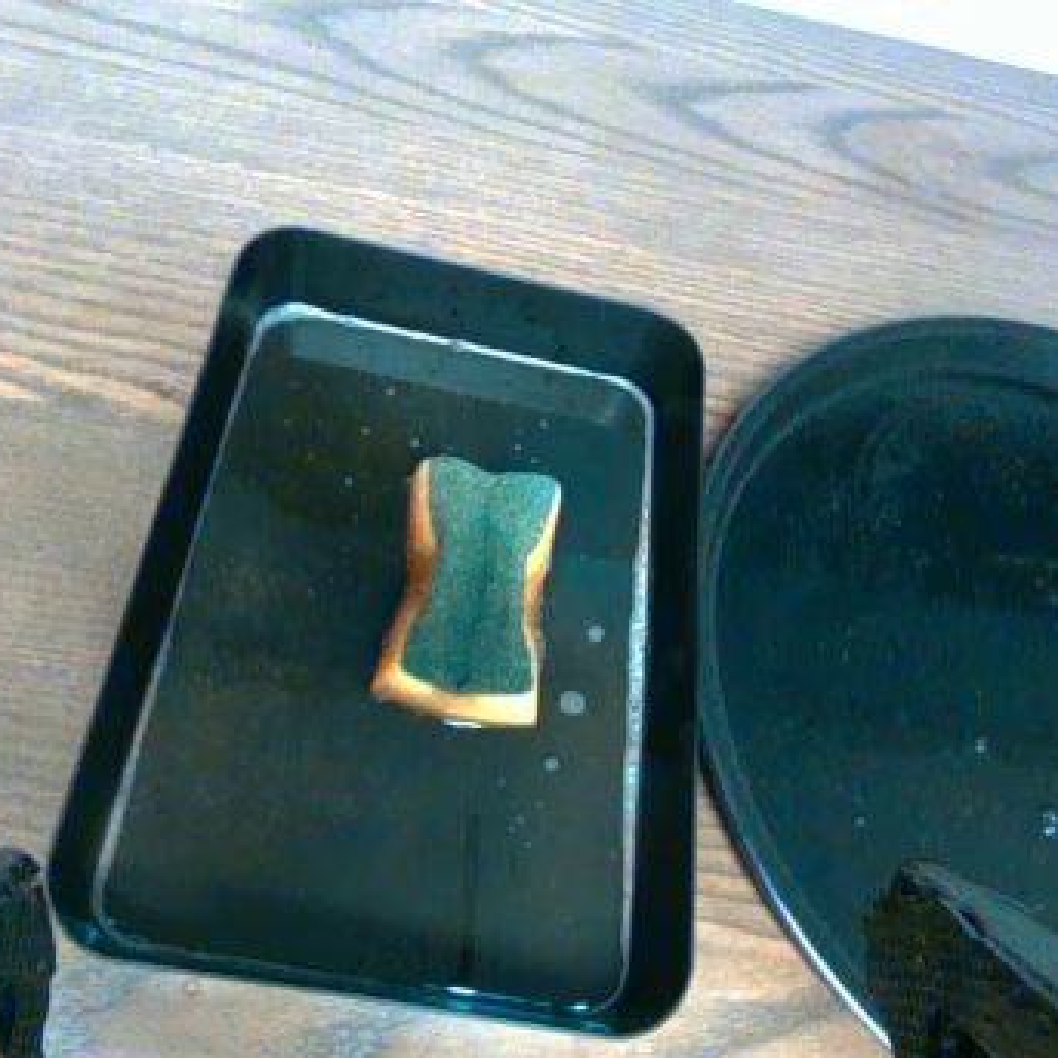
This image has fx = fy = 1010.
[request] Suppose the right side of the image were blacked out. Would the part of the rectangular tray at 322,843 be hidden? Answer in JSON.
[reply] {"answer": "no"}
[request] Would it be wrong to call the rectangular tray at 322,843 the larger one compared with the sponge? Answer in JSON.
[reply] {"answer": "no"}
